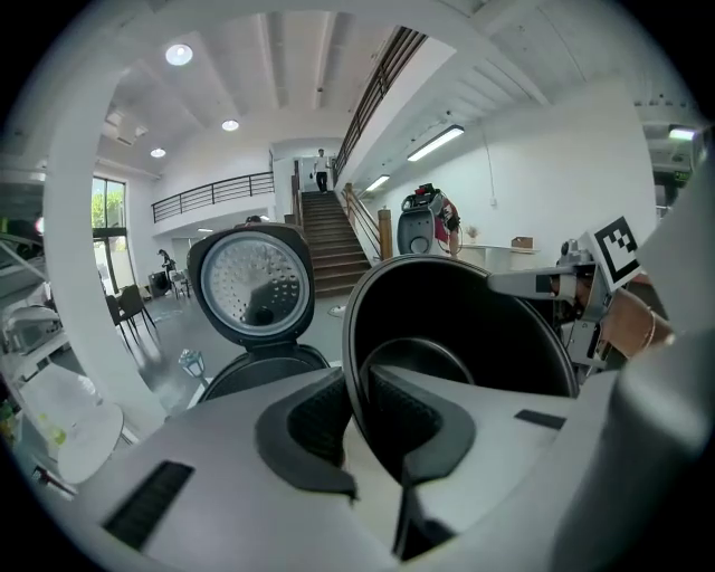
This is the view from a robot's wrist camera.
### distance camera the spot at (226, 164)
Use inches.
152.4

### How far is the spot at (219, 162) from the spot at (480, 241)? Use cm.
717.7

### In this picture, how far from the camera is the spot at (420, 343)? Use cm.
18.8

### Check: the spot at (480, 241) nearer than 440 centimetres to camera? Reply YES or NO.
YES

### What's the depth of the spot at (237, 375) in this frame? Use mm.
290

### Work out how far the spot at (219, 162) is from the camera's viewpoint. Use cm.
374.9

